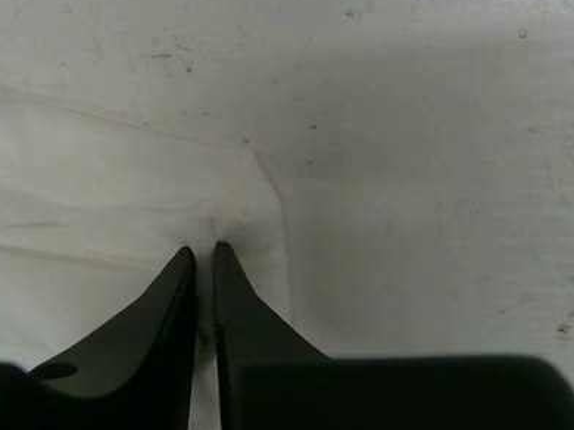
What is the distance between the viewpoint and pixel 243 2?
0.462 ft

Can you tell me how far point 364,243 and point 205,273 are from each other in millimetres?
44

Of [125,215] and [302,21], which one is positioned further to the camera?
[125,215]

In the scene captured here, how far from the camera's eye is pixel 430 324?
0.491 ft

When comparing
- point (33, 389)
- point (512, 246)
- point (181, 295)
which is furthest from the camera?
point (512, 246)

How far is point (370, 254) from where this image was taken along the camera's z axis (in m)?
0.150

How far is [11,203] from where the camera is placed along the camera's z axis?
0.177 metres

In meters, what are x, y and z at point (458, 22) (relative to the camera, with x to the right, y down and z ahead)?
(0.037, -0.042, 0.127)

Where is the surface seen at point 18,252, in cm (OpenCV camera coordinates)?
(-8.7, 1.2, 17.9)

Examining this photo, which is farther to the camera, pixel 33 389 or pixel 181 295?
pixel 181 295

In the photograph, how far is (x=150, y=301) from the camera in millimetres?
106

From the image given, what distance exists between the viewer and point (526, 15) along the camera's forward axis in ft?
0.402

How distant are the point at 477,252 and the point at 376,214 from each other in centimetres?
2.5

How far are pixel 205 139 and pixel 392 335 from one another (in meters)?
0.071

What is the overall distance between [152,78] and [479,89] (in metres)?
0.084

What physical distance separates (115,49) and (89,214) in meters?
0.050

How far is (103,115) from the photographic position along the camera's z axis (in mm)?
165

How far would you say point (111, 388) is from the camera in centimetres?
6.5

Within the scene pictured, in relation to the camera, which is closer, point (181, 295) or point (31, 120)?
point (181, 295)

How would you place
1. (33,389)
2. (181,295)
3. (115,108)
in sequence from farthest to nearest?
(115,108)
(181,295)
(33,389)

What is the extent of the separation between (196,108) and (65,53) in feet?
0.151

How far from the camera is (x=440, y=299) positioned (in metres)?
0.147

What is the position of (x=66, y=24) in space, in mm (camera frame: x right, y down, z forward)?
(-64, -55, 160)
